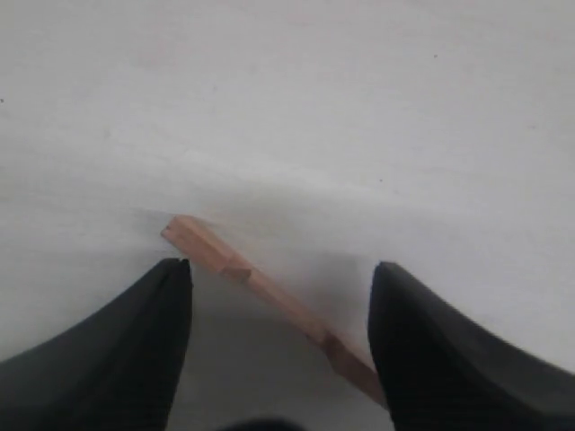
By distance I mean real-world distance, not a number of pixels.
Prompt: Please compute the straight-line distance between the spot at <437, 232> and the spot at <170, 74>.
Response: About 3.9 inches.

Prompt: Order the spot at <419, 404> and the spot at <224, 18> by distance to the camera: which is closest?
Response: The spot at <419, 404>.

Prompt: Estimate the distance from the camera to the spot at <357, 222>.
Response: About 5.6 inches.

